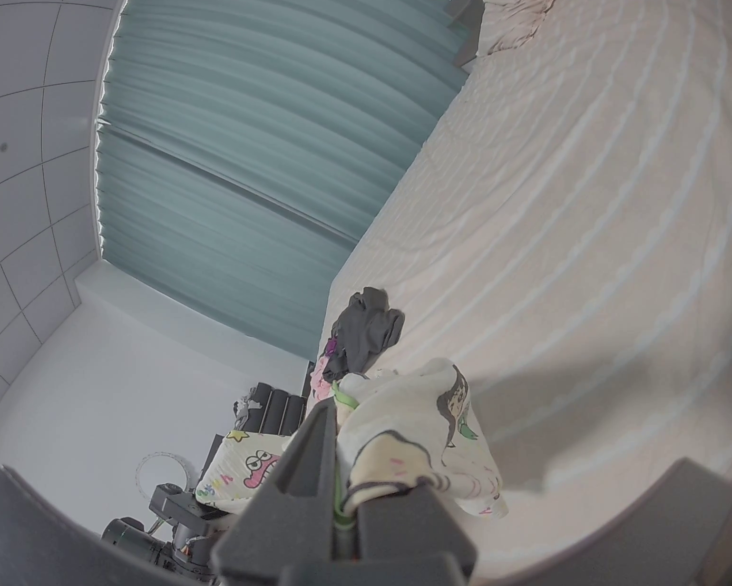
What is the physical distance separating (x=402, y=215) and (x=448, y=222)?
39.5 centimetres

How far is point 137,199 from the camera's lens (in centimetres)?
149.8

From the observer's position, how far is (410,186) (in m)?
1.061

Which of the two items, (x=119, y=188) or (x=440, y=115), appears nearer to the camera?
(x=440, y=115)

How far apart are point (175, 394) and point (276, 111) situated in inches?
103.72

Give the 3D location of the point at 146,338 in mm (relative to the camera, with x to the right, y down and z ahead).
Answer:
(-2243, 517, 1941)

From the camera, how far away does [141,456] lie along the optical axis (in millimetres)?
1403

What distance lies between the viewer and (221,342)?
2276 millimetres

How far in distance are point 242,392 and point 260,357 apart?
0.452m

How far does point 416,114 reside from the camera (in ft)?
4.138

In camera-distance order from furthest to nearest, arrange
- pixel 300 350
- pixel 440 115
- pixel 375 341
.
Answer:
pixel 300 350, pixel 440 115, pixel 375 341

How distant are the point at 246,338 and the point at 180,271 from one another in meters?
0.991

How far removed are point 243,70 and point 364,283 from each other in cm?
149.7

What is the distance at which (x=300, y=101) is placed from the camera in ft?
3.910

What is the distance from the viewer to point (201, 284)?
208.3 cm

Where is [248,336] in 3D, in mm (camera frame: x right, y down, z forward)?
(-1271, 492, 2490)

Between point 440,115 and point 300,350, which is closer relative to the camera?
point 440,115

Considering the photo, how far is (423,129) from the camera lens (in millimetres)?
1316

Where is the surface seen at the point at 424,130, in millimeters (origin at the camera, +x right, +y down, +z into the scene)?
(379, -983, 1319)

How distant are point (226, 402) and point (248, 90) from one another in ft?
8.966

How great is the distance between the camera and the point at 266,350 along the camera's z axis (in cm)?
252.0

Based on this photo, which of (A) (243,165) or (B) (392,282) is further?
(A) (243,165)

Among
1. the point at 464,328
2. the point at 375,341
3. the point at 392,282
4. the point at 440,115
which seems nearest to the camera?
the point at 464,328
